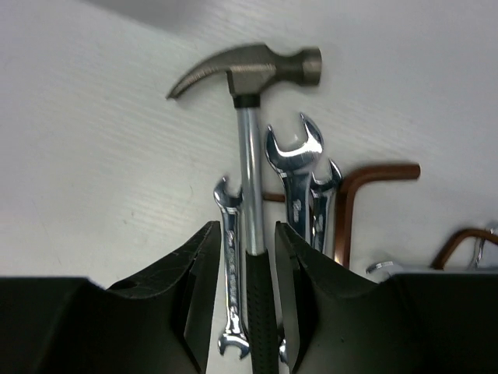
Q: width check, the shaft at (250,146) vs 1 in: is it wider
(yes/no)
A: No
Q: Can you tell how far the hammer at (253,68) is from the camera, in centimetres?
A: 15.2 cm
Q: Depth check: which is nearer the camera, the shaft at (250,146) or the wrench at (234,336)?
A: The shaft
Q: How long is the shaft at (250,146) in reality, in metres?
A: 0.088 m
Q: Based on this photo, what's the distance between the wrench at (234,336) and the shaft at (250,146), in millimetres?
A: 138 mm
